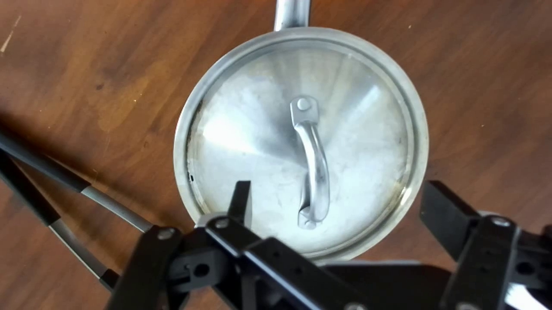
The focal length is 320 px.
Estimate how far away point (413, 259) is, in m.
0.362
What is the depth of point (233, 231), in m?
0.111
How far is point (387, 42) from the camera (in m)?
0.292
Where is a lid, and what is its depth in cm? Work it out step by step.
Location: (254, 172)
Endpoints: (201, 79), (403, 216)
Size in pixels = sqrt((403 - 201)^2 + (216 - 79)^2) = 244 px
True size ≈ 18.5 cm
Distance = focal length * true size / size in pixels = 320 * 18.5 / 244 = 24.3 cm
